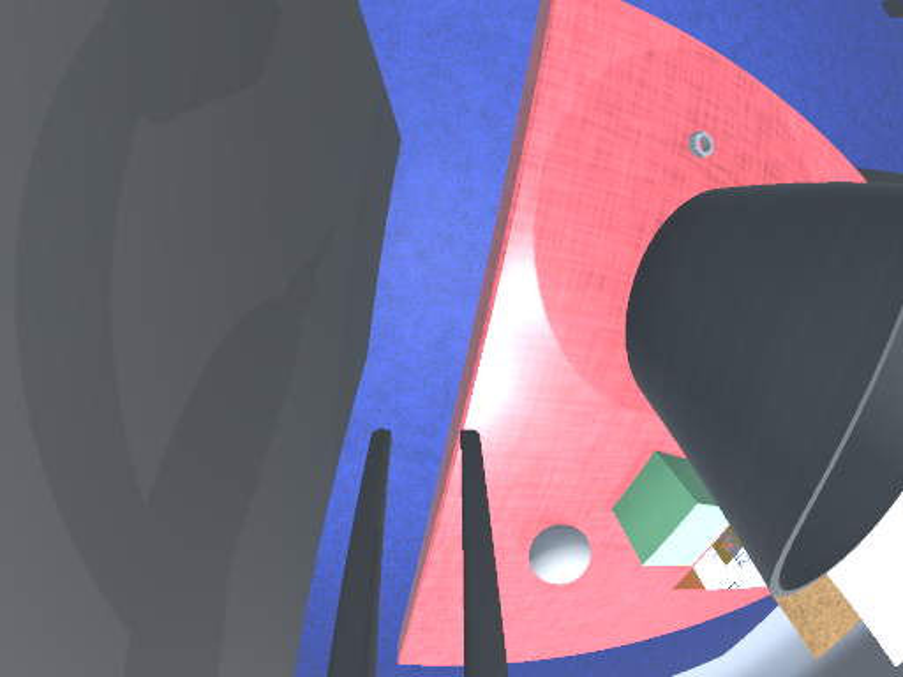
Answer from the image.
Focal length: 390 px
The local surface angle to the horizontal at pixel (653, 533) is 90°.
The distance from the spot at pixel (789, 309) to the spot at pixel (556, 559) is 7.8 in.
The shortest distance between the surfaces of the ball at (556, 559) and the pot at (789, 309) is 3.6 in.
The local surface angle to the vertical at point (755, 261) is 6°.
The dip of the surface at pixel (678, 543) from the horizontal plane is 1°.
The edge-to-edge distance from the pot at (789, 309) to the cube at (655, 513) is 0.9 in.
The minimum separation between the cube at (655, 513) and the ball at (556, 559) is 1.0 in.
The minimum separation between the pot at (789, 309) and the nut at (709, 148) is 0.7 in.
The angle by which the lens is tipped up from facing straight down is 22°.
